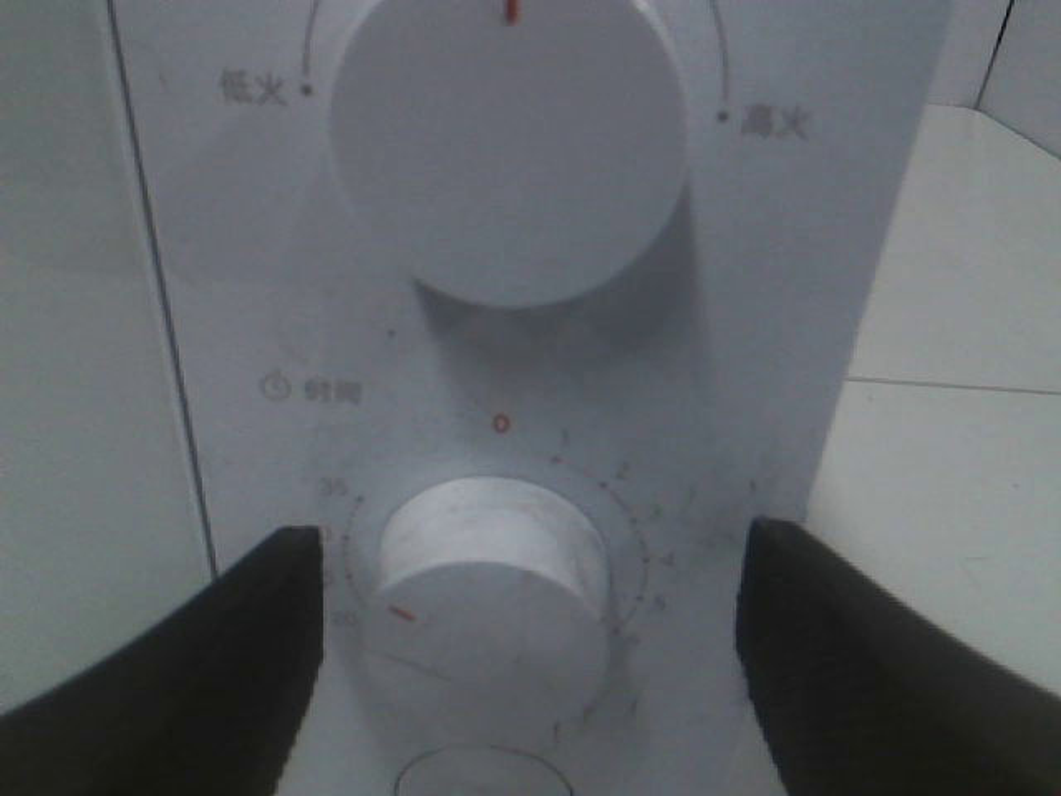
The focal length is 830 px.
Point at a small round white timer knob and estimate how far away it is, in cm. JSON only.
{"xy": [489, 589], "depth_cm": 11.4}
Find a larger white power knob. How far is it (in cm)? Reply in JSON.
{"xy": [506, 141], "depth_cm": 8.4}
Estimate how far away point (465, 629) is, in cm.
11.7
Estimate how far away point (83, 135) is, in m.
0.101
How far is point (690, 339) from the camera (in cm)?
11.2
